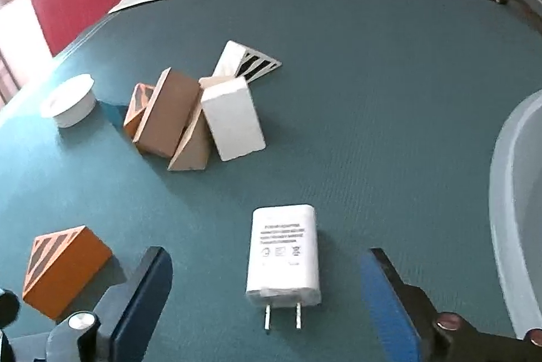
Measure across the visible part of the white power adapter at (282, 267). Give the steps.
Physical size ~ 2.9 cm
Opposite edges: (248, 270), (317, 266)
Apparent size = sqrt((317 - 248)**2 + (270 - 266)**2) = 69 px
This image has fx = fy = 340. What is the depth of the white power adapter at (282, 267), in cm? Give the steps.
Distance = focal length * physical size / apparent size = 340 * 2.9 / 69 = 14.3 cm
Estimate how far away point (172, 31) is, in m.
0.402
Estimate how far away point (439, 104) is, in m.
0.209
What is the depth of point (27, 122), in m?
0.334
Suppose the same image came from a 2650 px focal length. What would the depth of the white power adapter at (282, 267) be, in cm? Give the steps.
Distance = focal length * physical size / apparent size = 2650 * 2.9 / 69 = 111.4 cm
